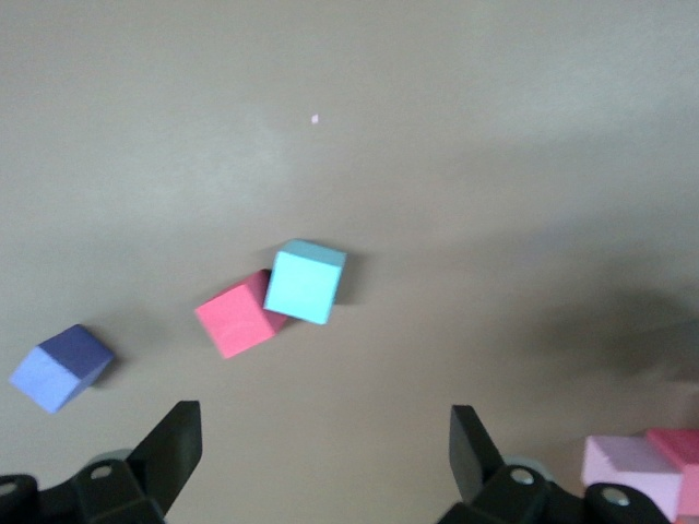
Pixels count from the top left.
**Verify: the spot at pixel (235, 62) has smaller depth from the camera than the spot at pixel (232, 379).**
Yep.

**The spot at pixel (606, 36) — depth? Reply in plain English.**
The range from the camera to the spot at pixel (606, 36) is 37.9 cm.

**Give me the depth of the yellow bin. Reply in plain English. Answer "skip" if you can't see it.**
skip

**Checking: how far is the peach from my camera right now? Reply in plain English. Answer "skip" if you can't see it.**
skip

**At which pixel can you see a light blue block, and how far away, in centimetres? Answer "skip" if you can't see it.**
(307, 282), 39.6 cm

